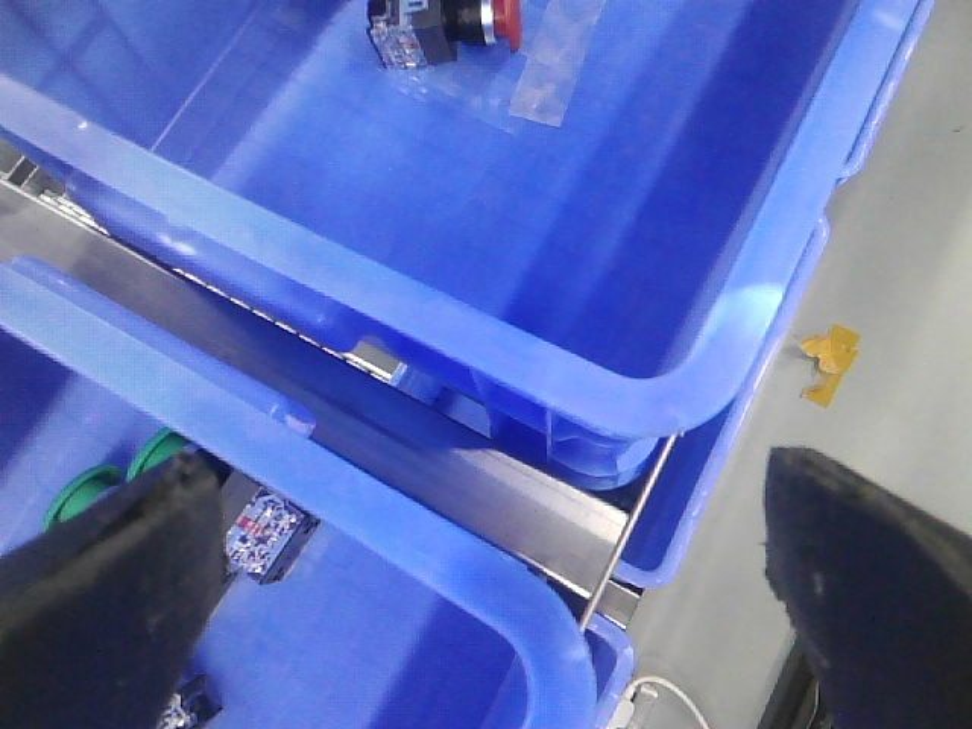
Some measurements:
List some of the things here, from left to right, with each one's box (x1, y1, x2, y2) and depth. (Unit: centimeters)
blue plastic bin: [0, 0, 919, 488]; 35.6 cm
blue plastic bin: [0, 258, 633, 729]; 32.4 cm
green round cap: [44, 465, 122, 529]; 32.9 cm
green round cap: [126, 428, 190, 481]; 32.8 cm
clear plastic bag: [396, 0, 608, 131]; 39.6 cm
yellow plastic piece: [800, 325, 861, 407]; 108.9 cm

